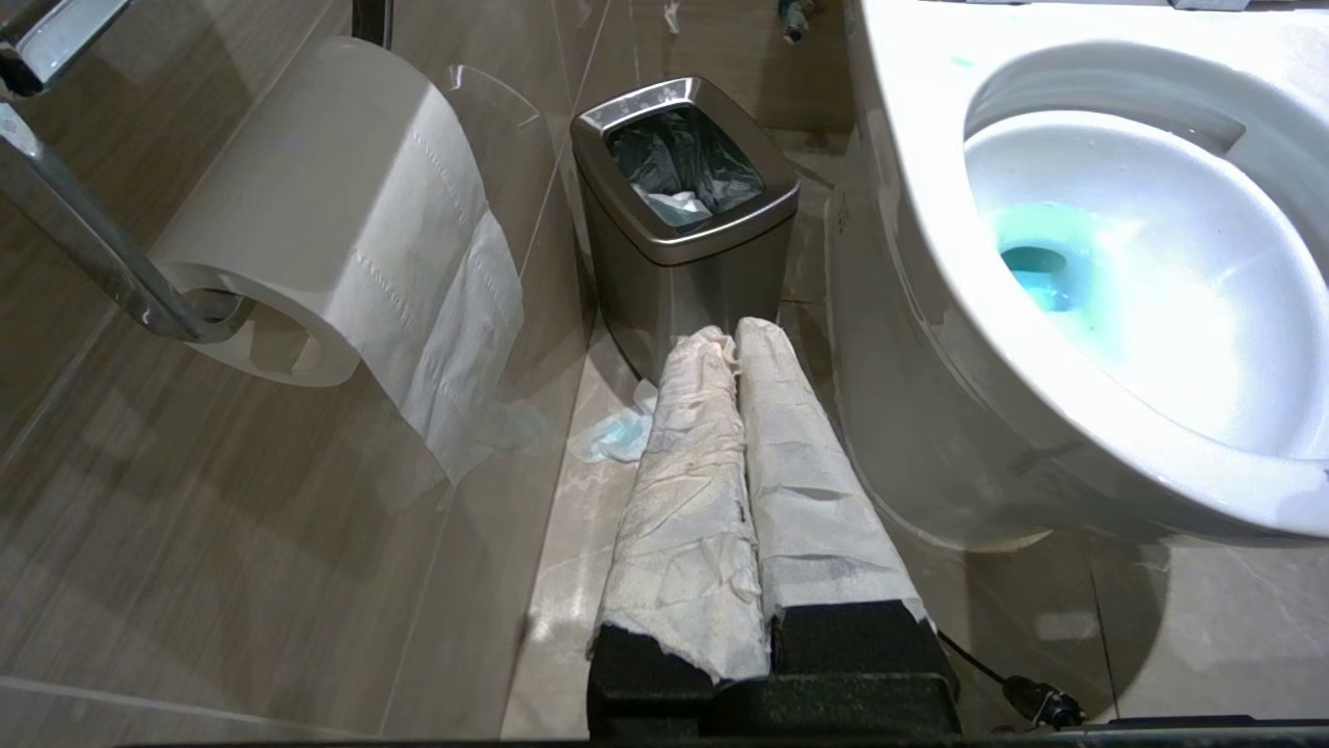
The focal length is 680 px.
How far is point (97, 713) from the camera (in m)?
0.235
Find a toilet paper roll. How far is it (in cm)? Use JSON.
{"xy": [334, 221], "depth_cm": 20.3}
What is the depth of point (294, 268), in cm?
19.0
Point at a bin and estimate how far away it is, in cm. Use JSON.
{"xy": [685, 252], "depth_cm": 62.7}
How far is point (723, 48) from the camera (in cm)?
104.5
